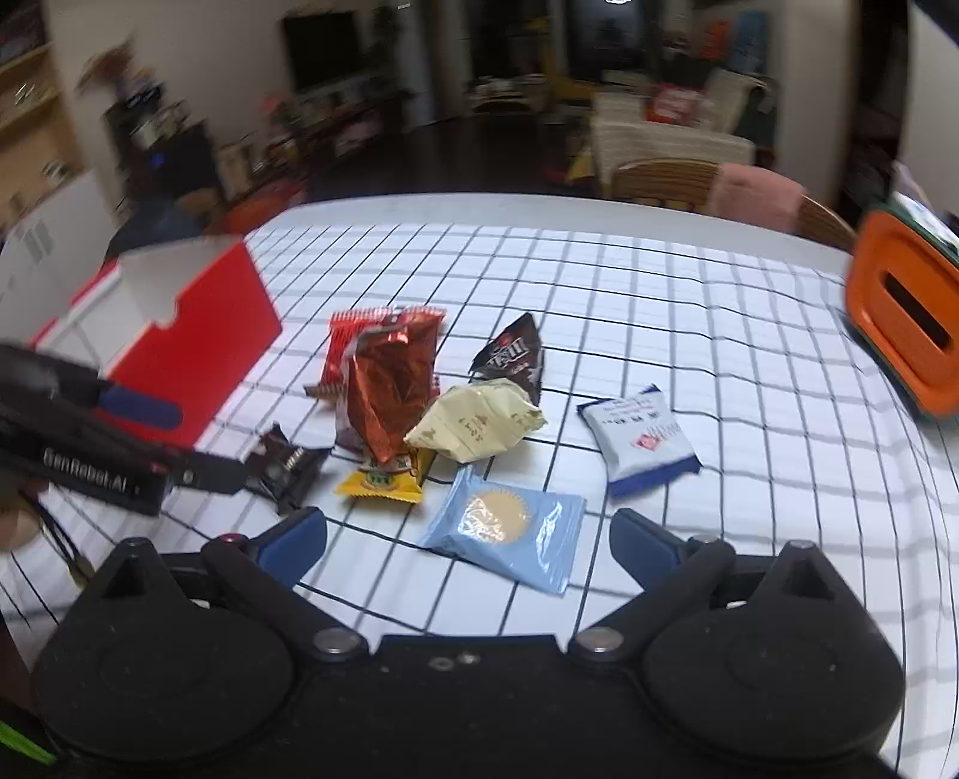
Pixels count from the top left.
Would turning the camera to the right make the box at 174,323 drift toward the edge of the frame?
Yes.
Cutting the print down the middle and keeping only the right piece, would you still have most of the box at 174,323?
No.
